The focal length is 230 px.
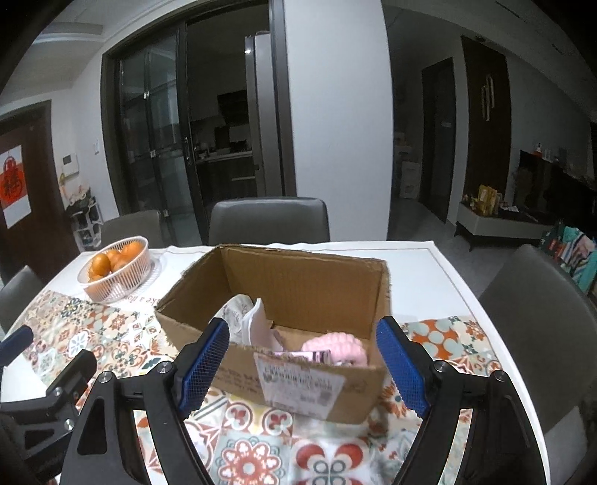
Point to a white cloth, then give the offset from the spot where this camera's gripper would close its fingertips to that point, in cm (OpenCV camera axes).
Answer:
(246, 325), offset (-6.0, 3.6, 10.5)

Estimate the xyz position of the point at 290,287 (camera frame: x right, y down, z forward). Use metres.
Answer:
(-0.016, 0.041, 0.314)

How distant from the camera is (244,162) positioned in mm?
3082

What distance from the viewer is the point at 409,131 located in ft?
9.377

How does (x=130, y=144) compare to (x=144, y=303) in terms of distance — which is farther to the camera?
(x=130, y=144)

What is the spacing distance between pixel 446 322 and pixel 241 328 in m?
0.346

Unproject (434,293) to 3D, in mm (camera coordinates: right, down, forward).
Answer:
(275, 74, 416)

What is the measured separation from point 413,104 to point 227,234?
346.6 centimetres

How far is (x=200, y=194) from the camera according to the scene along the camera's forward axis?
1.533m

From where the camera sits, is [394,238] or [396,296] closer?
[396,296]

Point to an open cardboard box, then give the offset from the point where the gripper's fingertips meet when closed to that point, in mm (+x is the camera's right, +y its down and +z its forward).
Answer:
(310,284), offset (10, -1, 172)

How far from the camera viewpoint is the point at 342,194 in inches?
53.68

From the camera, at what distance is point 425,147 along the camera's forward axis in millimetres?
2696

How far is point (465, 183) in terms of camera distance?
1.882 m

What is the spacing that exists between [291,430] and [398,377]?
0.220 m

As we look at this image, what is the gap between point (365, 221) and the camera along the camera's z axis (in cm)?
144.2

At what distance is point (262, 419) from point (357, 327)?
7.36 inches

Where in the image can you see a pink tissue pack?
(321, 356)

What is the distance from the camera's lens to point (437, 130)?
7.589 feet

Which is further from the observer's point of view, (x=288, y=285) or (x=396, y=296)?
(x=396, y=296)
